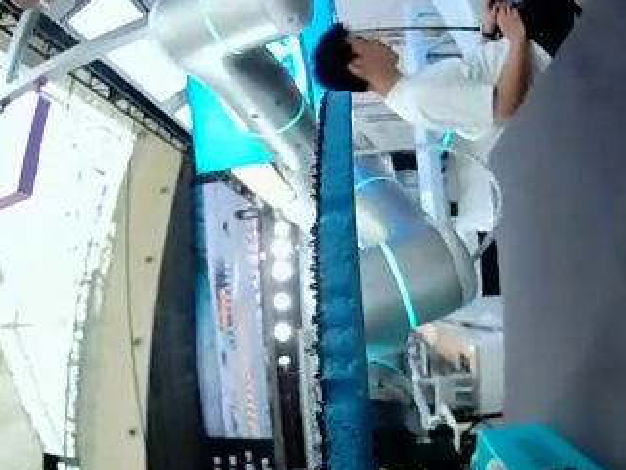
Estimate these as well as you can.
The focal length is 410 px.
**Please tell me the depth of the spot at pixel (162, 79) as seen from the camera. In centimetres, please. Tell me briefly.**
The range from the camera to the spot at pixel (162, 79) is 361.6 cm.

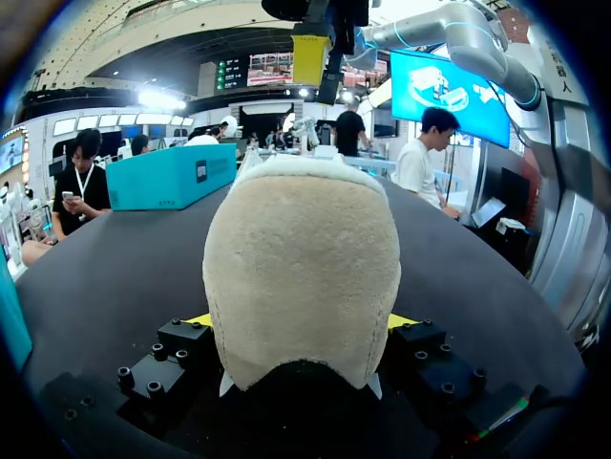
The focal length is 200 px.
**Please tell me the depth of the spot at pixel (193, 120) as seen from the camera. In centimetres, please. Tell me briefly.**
The range from the camera to the spot at pixel (193, 120) is 495.5 cm.

